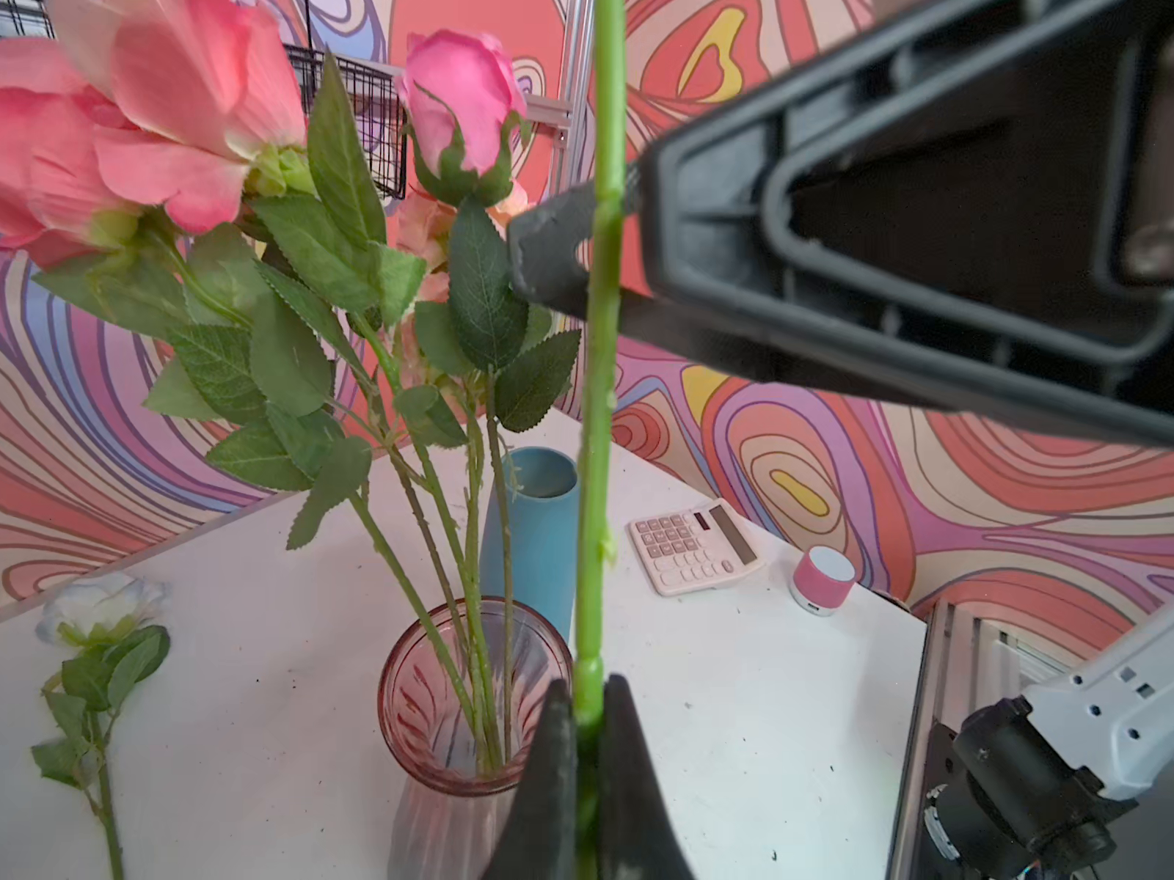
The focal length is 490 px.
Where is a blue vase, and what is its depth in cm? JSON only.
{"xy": [538, 532], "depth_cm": 38.1}
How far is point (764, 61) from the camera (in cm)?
60.2
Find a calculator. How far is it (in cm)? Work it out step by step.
Pixel: (693, 543)
Endpoints: (642, 561), (744, 536)
Apparent size = √((744 - 642)² + (561 - 536)²) = 105 px
Physical size ≈ 14.2 cm
Distance from the camera = focal length · physical size / apparent size = 490 · 14.2 / 105 = 66.3 cm
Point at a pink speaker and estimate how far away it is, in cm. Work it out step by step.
Pixel: (824, 578)
Endpoints: (804, 609), (840, 552)
Apparent size = √((840 - 804)² + (609 - 552)²) = 67 px
Physical size ≈ 7.9 cm
Distance from the camera = focal length · physical size / apparent size = 490 · 7.9 / 67 = 57.8 cm
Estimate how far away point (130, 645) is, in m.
0.43
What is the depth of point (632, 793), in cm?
6.7
